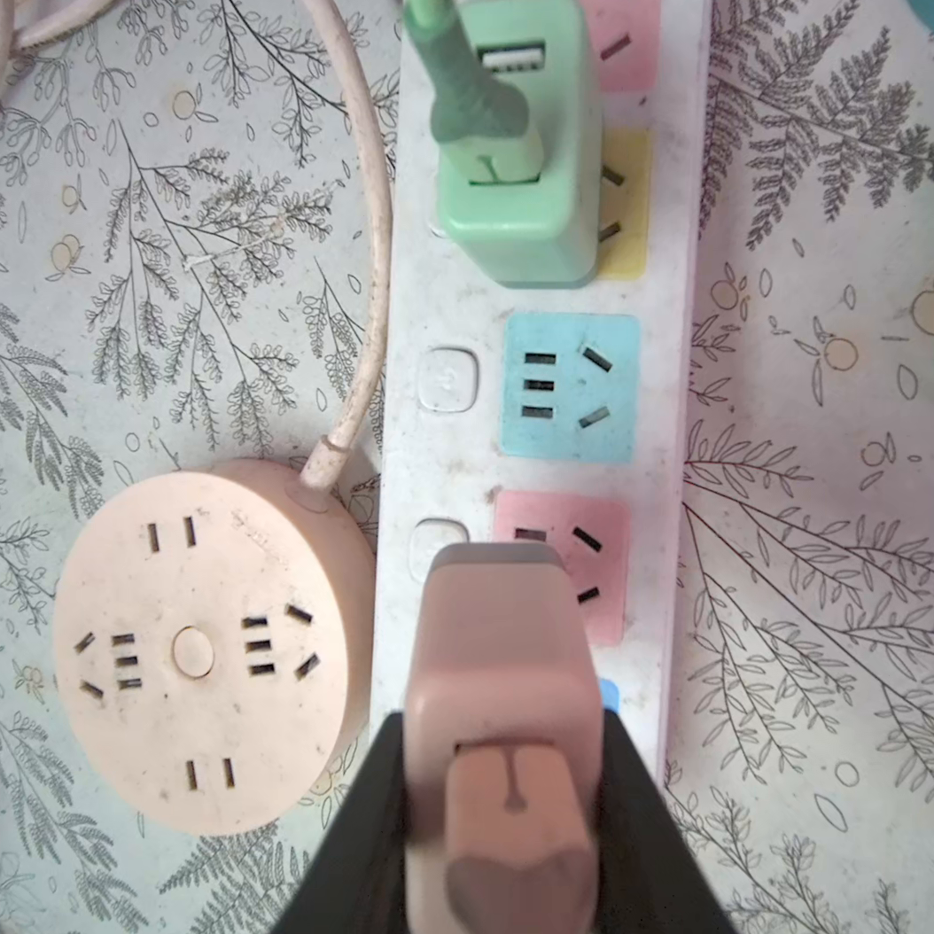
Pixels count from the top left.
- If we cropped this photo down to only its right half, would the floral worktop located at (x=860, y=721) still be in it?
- Yes.
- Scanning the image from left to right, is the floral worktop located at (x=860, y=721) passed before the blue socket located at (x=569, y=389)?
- No.
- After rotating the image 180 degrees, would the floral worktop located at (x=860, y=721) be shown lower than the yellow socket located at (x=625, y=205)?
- No.
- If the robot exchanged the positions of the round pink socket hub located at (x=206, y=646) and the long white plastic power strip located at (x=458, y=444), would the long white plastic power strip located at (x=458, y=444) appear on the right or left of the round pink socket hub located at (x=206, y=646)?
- Left.
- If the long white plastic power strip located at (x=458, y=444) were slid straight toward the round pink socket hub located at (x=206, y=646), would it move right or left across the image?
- Left.
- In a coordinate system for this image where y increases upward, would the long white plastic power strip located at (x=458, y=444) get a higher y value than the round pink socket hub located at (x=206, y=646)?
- Yes.
